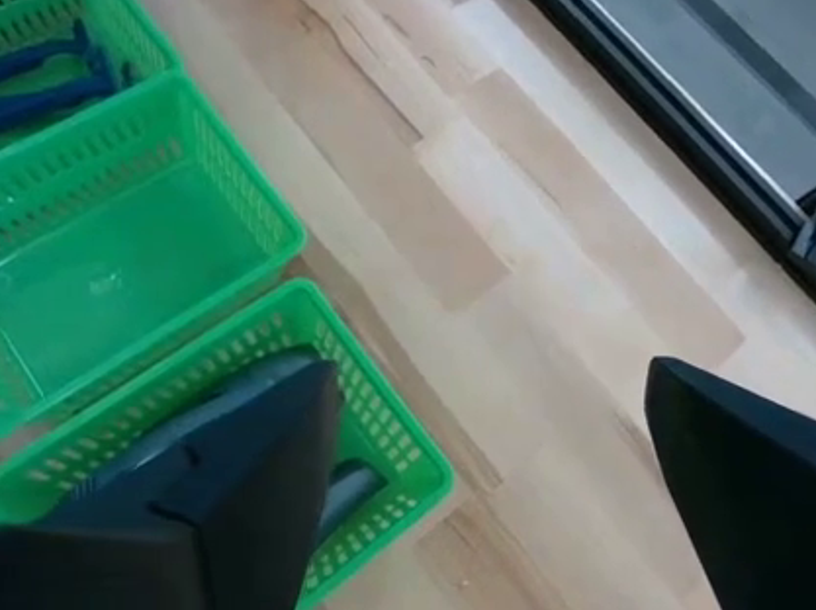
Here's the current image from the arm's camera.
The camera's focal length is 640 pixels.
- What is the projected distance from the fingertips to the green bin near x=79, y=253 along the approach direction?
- 210mm.
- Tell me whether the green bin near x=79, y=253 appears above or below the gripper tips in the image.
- Above.
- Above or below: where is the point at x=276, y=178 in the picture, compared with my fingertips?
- Above.
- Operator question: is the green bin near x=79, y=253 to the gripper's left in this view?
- Yes.
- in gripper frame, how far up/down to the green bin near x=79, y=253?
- 40mm down.
